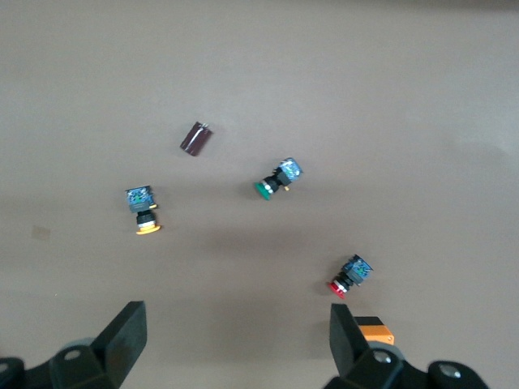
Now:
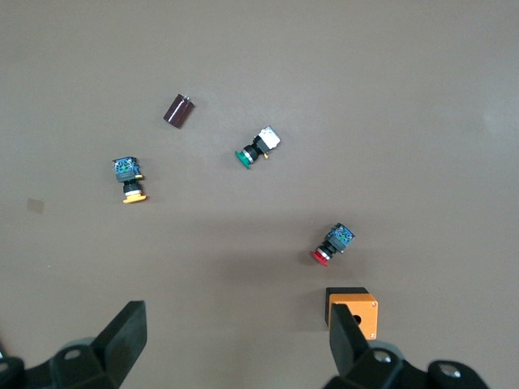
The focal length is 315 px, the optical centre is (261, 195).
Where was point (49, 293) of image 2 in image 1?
[56, 322]
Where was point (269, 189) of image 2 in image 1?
[288, 220]
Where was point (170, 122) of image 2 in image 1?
[187, 150]
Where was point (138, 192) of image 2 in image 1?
[152, 223]
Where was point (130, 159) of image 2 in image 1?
[144, 188]
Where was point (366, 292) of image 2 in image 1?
[381, 323]
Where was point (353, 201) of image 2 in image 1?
[371, 233]
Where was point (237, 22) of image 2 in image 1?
[260, 45]
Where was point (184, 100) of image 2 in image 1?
[202, 128]
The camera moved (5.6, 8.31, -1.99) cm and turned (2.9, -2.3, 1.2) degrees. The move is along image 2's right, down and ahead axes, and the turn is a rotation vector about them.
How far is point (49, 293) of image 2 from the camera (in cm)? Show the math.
In image 1: (56, 322)
Lens distortion: small
Corrected for the turn = (56, 322) rotated by (-2.9, 2.3, -1.2) degrees = (72, 342)
Shift in y = 342 - 293 = 49 px
Pixels from centre = 342 - 195 = 147 px
Depth = (focal length * move down - pixels from centre * move ahead) / shift = (315 * 8.31 - 147 * (-1.99)) / 49 = (2617.65 - (-292.53)) / 49 = 2910.18 / 49 = 59.4 cm
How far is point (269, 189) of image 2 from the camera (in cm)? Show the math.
In image 1: (288, 220)
Lens distortion: small
Corrected for the turn = (288, 220) rotated by (-2.9, 2.3, -1.2) degrees = (302, 236)
Shift in y = 236 - 189 = 47 px
Pixels from centre = 236 - 195 = 41 px
Depth = (focal length * move down - pixels from centre * move ahead) / shift = (315 * 8.31 - 41 * (-1.99)) / 47 = (2617.65 - (-81.59)) / 47 = 2699.24 / 47 = 57.4 cm
